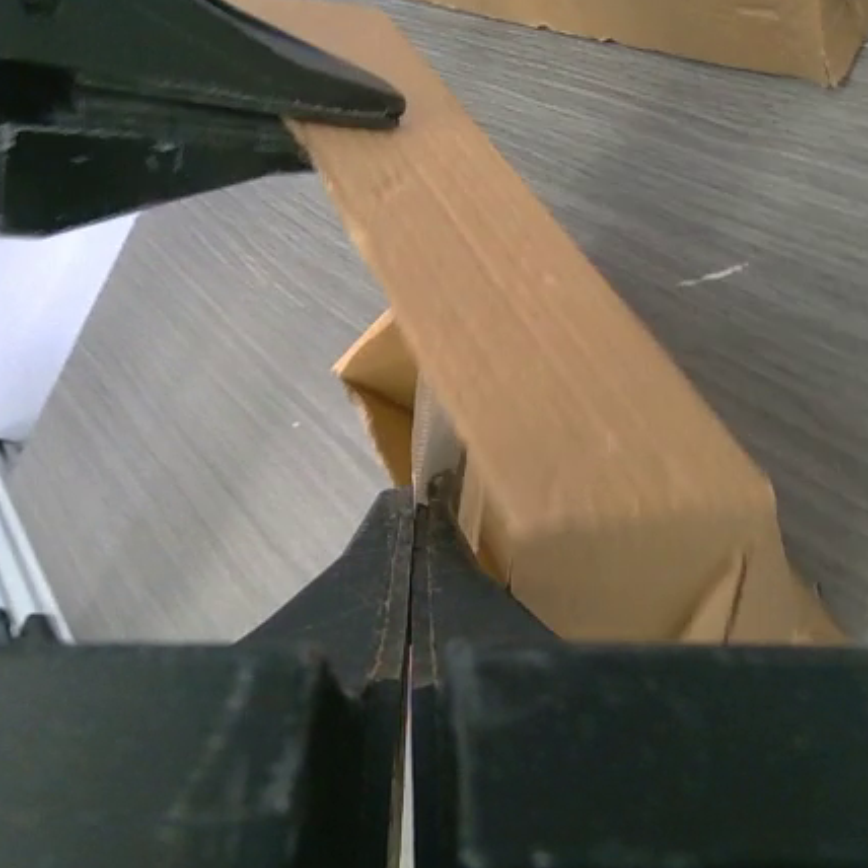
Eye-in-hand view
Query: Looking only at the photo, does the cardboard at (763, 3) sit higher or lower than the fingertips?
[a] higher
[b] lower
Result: a
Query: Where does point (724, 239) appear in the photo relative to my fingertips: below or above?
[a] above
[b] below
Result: a
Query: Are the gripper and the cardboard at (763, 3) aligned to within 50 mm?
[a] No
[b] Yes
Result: a
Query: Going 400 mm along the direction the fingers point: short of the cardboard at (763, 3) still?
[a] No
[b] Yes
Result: a
